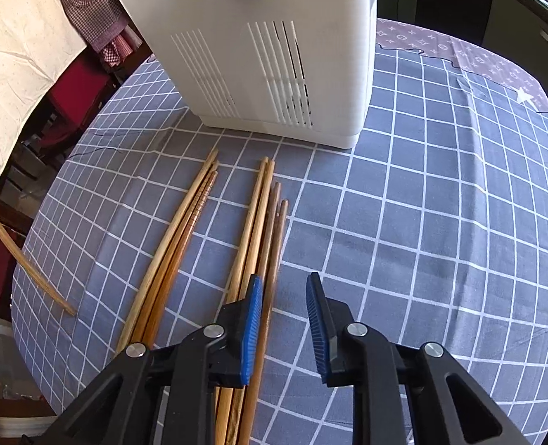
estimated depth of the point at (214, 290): 14.7 centimetres
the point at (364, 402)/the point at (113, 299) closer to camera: the point at (364, 402)
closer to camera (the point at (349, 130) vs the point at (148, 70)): the point at (349, 130)
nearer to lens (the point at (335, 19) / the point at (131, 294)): the point at (335, 19)
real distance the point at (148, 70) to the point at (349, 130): 32.3 centimetres
